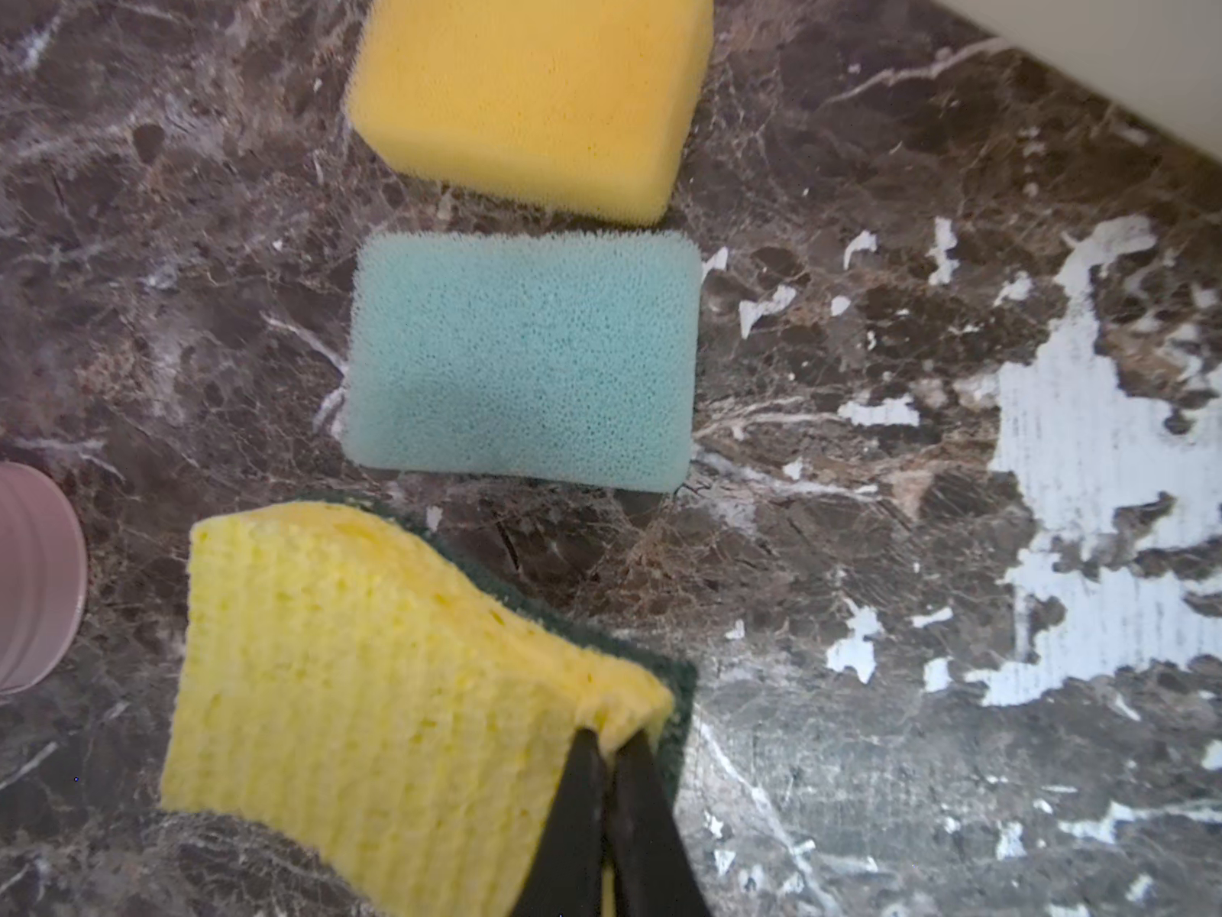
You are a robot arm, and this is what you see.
To fit around the teal sponge at [520, 345], the fingers should spread 68 millimetres.
A ruler laid along the teal sponge at [520, 345] would read about 109 millimetres.
